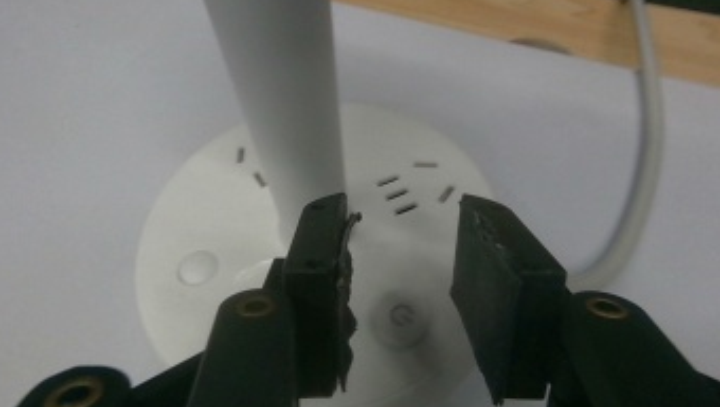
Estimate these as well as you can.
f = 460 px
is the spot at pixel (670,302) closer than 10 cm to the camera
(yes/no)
No
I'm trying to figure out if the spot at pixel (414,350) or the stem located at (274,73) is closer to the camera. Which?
stem located at (274,73)
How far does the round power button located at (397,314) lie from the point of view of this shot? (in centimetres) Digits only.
12.5
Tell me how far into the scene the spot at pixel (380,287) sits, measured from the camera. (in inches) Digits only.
5.1
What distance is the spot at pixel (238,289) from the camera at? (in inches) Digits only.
5.2
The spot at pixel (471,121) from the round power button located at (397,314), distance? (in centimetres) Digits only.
11.6
